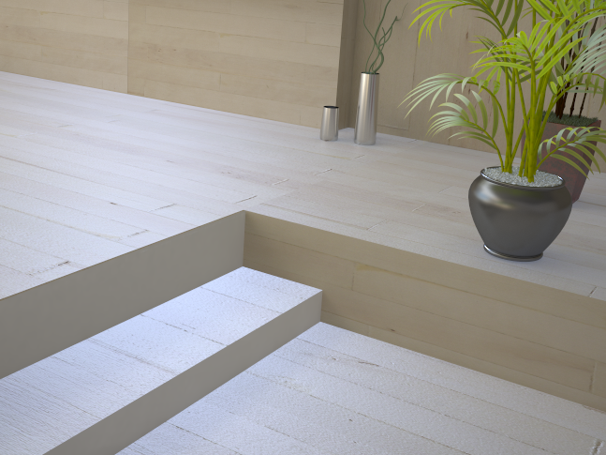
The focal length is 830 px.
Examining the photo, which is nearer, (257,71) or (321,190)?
(321,190)

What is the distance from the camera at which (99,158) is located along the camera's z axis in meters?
2.86

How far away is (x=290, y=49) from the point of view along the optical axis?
11.8 ft

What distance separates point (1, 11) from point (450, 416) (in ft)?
12.0

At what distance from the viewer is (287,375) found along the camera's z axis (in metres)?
2.03

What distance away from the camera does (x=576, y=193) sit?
2683 millimetres

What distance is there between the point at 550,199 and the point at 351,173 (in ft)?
3.22

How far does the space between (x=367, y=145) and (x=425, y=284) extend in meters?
1.29

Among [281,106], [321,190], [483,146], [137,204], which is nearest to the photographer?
[137,204]

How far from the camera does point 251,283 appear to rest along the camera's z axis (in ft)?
7.61

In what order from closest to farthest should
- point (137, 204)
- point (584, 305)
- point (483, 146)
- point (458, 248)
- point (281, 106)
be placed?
point (584, 305), point (458, 248), point (137, 204), point (483, 146), point (281, 106)

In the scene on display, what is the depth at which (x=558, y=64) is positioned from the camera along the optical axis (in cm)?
213

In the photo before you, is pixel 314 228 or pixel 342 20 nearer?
pixel 314 228

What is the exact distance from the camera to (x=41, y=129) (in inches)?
127

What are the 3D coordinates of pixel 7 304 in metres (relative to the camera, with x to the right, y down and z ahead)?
(-0.60, 0.16, 1.70)

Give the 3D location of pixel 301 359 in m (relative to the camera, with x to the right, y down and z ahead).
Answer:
(0.00, 0.33, 2.12)

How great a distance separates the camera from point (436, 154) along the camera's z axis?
3.28m

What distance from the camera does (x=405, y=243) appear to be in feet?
7.23

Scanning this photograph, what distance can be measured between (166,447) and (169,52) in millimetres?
2610

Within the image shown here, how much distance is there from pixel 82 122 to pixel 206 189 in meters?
1.09

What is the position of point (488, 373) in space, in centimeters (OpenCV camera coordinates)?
(46, 36, 211)

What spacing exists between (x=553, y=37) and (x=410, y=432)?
0.97m

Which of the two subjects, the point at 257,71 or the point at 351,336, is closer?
the point at 351,336
